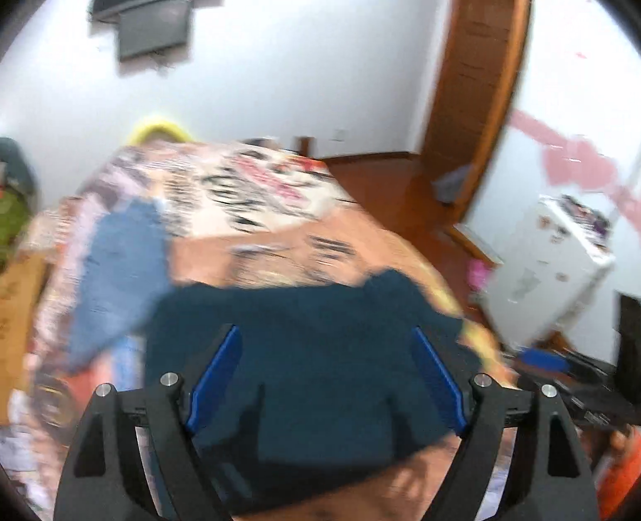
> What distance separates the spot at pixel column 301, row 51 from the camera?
116.2 centimetres, roughly.
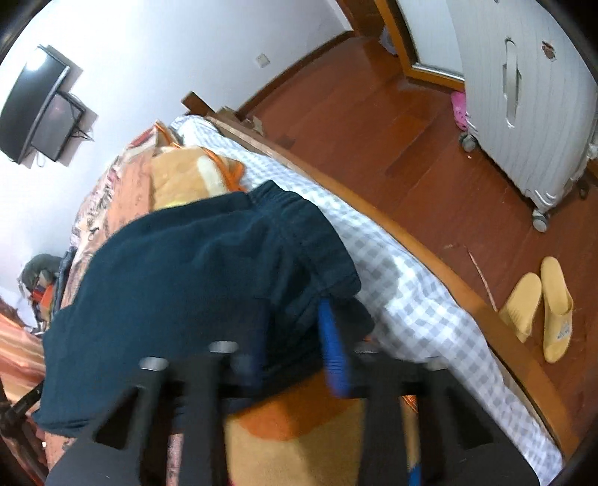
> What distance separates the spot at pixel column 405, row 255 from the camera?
17.9 centimetres, roughly.
